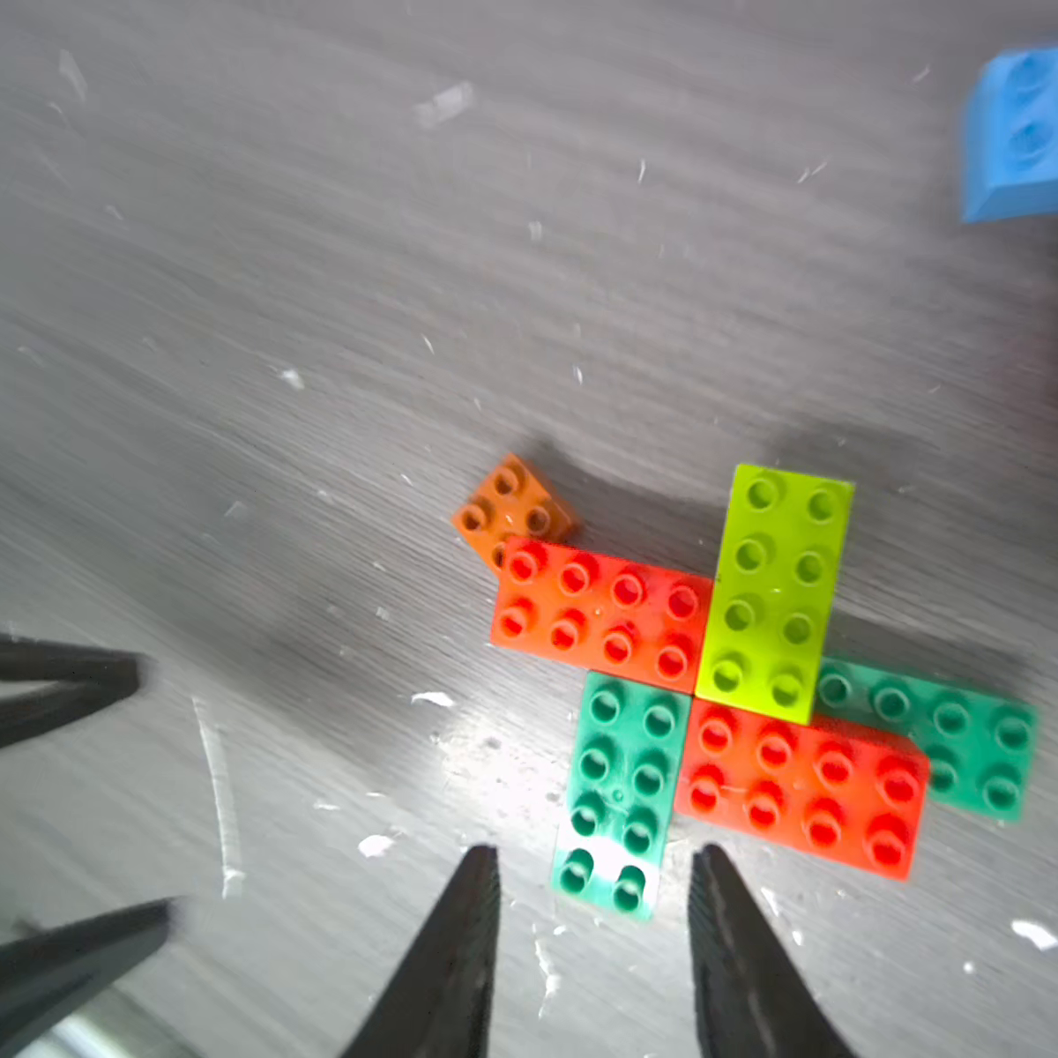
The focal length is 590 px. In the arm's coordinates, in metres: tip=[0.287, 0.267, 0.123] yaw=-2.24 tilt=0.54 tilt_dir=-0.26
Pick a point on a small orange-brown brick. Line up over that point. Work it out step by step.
Small orange-brown brick: pixel (509, 509)
Where the gripper would land: (670, 734)
Error right in the picture ~ -0.058 m
Error up in the picture ~ 0.061 m
Picture right, in the arm's axes = (cos(yaw), sin(yaw)) = (cos(-2.24), sin(-2.24)) = (-0.620, -0.784)
Picture up, in the arm's axes = (-sin(yaw), cos(yaw)) = (0.784, -0.620)
Move = error right * picture right + error up * picture up = -0.058 * (-0.620, -0.784) + 0.061 * (0.784, -0.620) = (0.084, 0.008) m
Target = tip + move = (0.287, 0.267) + (0.084, 0.008) = (0.371, 0.275) m
Length of the move = sqrt(0.084**2 + 0.008**2) = 0.084 m
Lined up before moving (within 0.02 m)? 0.084 >= 0.02, so no
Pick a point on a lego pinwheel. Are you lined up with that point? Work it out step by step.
Lego pinwheel: pixel (742, 695)
Where the gripper would land: (670, 734)
Error right in the picture ~ 0.020 m
Error up in the picture ~ 0.012 m
Picture right, in the arm's axes = (cos(yaw), sin(yaw)) = (cos(-2.24), sin(-2.24)) = (-0.620, -0.784)
Picture up, in the arm's axes = (-sin(yaw), cos(yaw)) = (0.784, -0.620)
Move = error right * picture right + error up * picture up = 0.020 * (-0.620, -0.784) + 0.012 * (0.784, -0.620) = (-0.003, -0.023) m
Target = tip + move = (0.287, 0.267) + (-0.003, -0.023) = (0.284, 0.244) m
Length of the move = sqrt((-0.003)**2 + (-0.023)**2) = 0.023 m
Lined up (within 0.02 m)? 0.023 >= 0.02, so no
